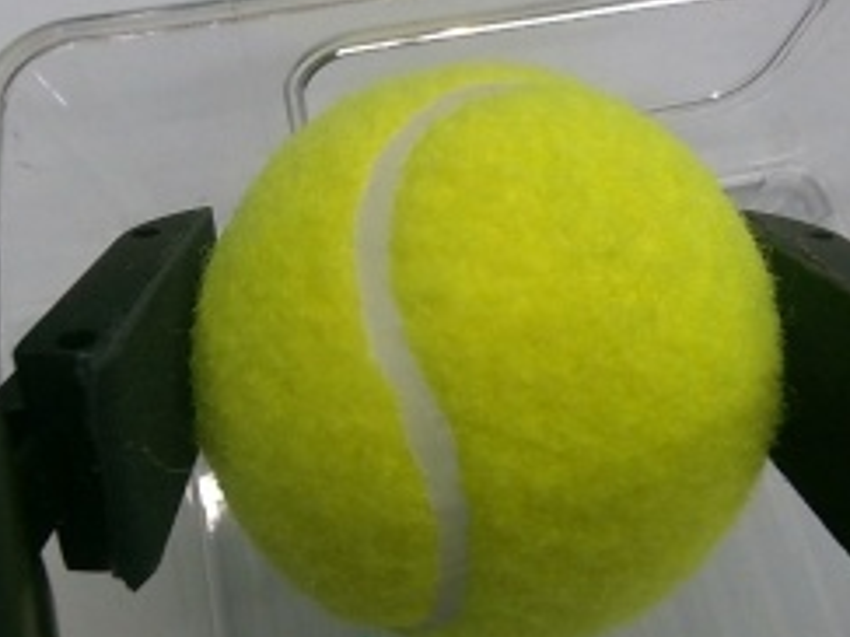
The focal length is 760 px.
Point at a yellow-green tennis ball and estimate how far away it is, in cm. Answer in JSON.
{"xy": [487, 365], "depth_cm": 7.1}
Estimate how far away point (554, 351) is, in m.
0.071
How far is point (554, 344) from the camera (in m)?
0.071
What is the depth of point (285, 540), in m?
0.083
